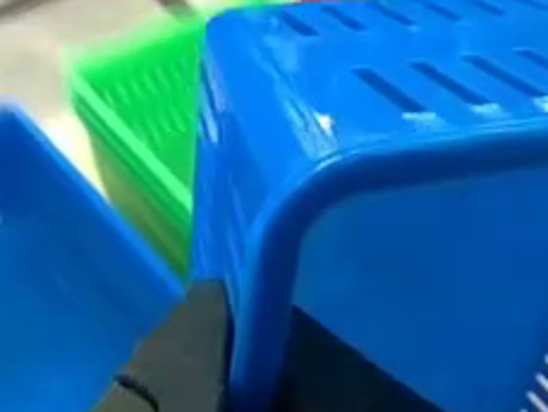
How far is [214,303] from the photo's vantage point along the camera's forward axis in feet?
0.318

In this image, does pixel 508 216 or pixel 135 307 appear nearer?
pixel 508 216

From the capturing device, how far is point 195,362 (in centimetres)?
7.8

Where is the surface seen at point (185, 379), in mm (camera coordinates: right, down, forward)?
(-9, 17, 74)

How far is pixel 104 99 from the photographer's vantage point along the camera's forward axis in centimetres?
34.2

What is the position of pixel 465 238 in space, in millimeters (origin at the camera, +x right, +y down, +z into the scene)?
(40, 7, 172)

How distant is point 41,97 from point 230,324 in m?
1.830

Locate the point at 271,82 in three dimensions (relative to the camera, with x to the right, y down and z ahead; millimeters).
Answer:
(-1, -14, 91)

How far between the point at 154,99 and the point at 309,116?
11.43 inches

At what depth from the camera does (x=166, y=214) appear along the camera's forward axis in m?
0.322

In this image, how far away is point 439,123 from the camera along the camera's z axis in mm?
77

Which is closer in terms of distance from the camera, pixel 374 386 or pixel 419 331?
pixel 374 386

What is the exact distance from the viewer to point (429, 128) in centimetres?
7.6

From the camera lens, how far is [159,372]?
2.98 inches

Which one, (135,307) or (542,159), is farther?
(135,307)

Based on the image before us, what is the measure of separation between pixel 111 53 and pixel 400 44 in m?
0.258

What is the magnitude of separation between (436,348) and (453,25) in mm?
96

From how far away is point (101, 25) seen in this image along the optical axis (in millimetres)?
2008

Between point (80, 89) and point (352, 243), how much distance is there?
0.199 m

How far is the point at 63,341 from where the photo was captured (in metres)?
0.310

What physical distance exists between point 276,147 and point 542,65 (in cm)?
3.7

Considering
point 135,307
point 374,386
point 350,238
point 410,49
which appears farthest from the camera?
point 135,307

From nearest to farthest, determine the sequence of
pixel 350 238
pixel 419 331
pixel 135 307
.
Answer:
pixel 350 238 → pixel 419 331 → pixel 135 307
